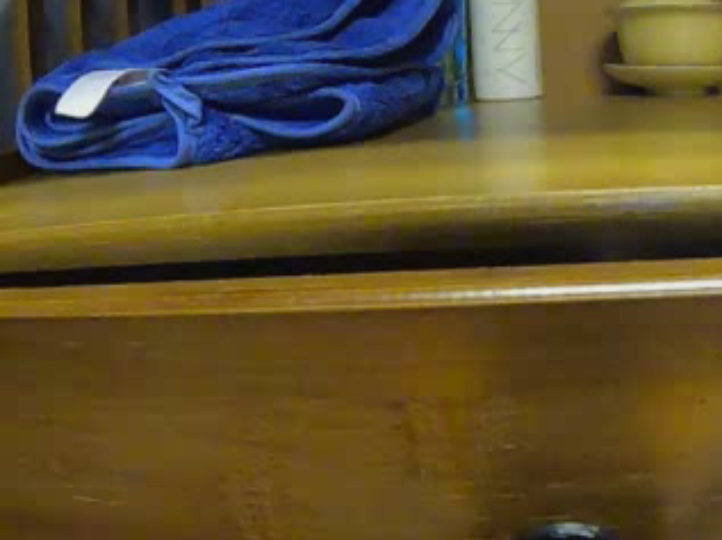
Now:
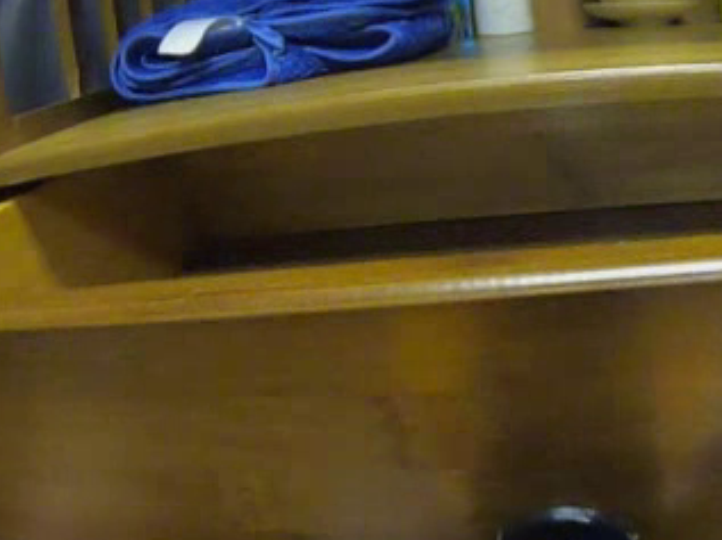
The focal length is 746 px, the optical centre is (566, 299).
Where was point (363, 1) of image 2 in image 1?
[314, 54]
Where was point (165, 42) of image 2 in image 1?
[64, 99]
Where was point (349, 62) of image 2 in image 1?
[291, 138]
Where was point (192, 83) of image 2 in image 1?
[101, 153]
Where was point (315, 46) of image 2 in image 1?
[244, 115]
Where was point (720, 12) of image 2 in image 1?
out of view
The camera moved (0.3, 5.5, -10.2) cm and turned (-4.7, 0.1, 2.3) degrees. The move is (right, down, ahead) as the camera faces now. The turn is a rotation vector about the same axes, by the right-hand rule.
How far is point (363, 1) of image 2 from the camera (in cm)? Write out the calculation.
In image 1: (314, 54)
Lens distortion: too large to triangulate
Depth by eye ≈ 36.5 cm
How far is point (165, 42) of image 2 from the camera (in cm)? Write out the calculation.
In image 1: (64, 99)
Lens distortion: too large to triangulate
Depth by eye ≈ 35.4 cm
